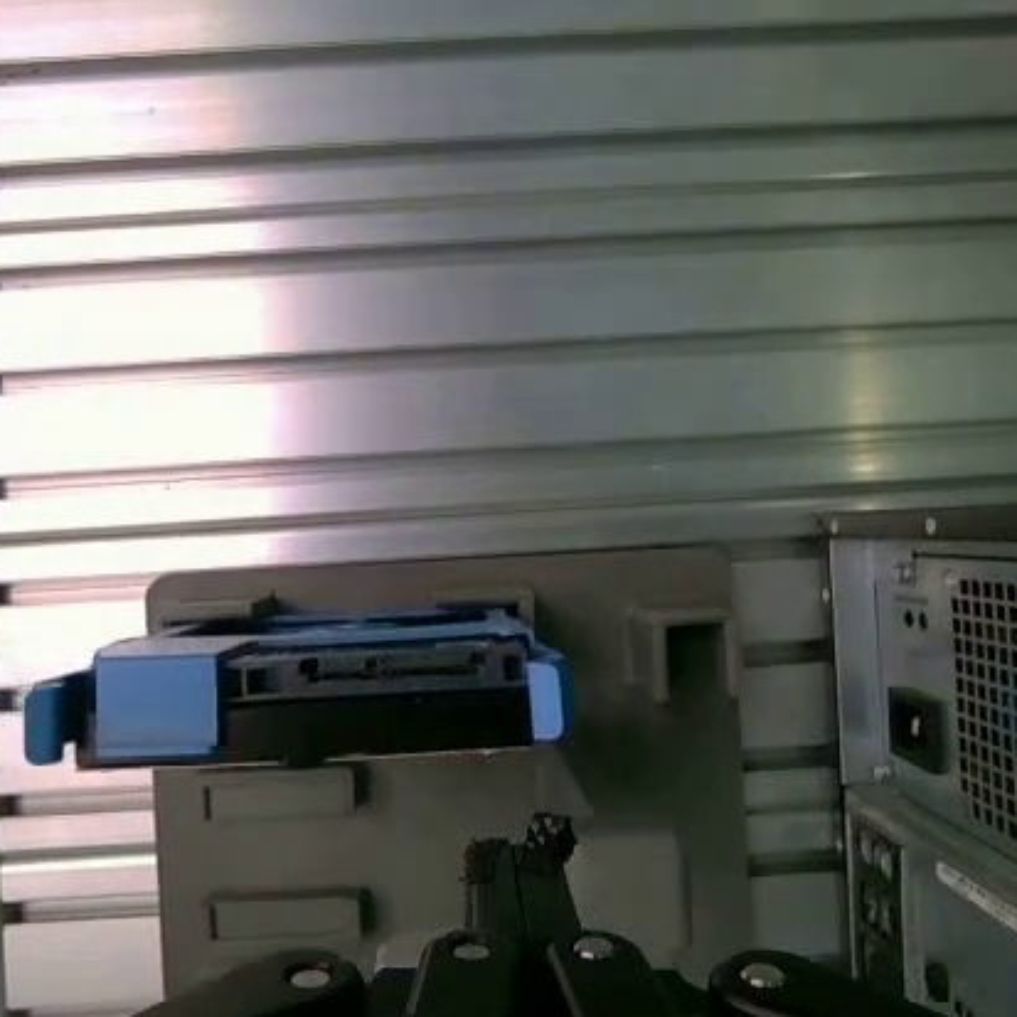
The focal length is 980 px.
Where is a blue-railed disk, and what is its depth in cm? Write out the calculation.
Pixel: (321, 693)
Edge pixels: (29, 694), (568, 677)
Size in the image = √((568 - 29)² + (694 - 677)²) = 539 px
Real size ≈ 11.2 cm
Depth = focal length · real size / size in the image = 980 · 11.2 / 539 = 20.4 cm
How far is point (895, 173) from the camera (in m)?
0.375
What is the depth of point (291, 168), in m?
0.371
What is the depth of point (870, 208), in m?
0.374
